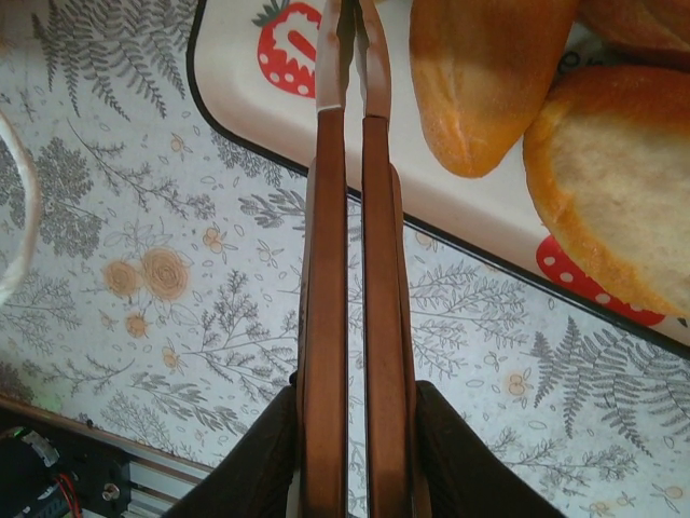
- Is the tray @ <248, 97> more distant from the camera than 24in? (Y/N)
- N
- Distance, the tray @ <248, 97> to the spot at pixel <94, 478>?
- 353mm
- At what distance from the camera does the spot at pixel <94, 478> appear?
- 368mm
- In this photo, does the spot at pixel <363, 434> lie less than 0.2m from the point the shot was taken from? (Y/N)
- N
